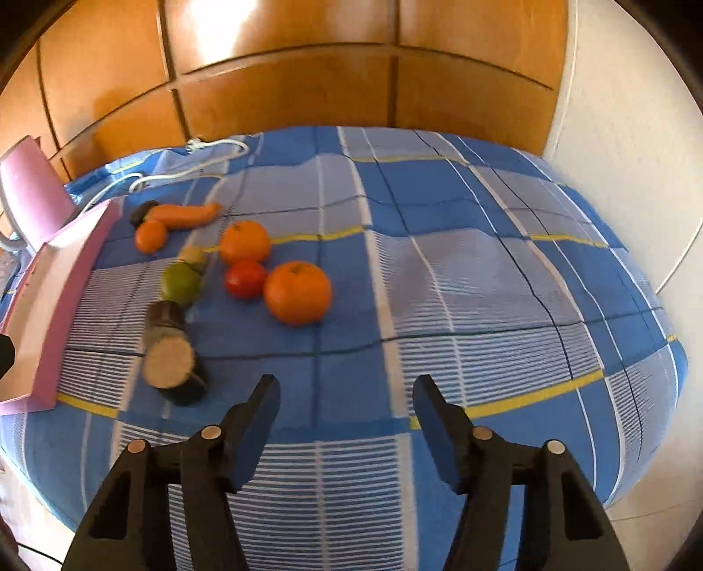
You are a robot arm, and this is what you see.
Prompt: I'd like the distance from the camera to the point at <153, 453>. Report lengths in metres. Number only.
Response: 0.061

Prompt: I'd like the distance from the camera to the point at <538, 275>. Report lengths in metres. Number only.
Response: 0.191

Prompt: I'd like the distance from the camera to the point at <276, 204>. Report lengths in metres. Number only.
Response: 0.254

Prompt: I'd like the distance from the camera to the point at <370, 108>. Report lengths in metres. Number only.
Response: 0.391

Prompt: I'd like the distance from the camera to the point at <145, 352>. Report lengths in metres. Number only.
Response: 0.151

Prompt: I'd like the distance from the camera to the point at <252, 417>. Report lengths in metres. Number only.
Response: 0.081

